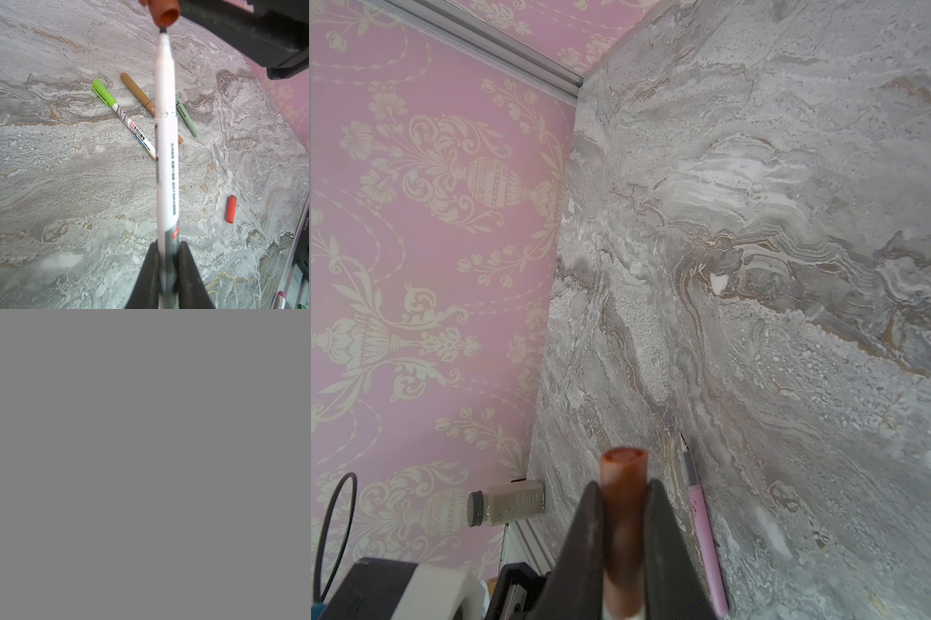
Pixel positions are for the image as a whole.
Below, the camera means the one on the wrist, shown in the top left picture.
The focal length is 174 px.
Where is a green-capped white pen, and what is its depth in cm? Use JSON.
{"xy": [122, 117], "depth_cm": 24.2}
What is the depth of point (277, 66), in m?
0.09
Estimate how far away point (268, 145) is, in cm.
43.9
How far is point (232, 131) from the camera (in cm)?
38.1
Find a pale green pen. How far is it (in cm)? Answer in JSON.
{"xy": [188, 119], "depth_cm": 30.9}
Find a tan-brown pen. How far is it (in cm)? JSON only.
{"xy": [137, 91], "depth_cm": 27.1}
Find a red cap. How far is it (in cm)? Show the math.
Pixel: (231, 209)
Edges: (229, 223), (232, 195)
Apparent size = √((232 − 229)² + (223 − 195)²) = 28 px
Real size ≈ 4.3 cm
Distance from the camera = focal length × real size / apparent size = 174 × 4.3 / 28 = 26.7 cm
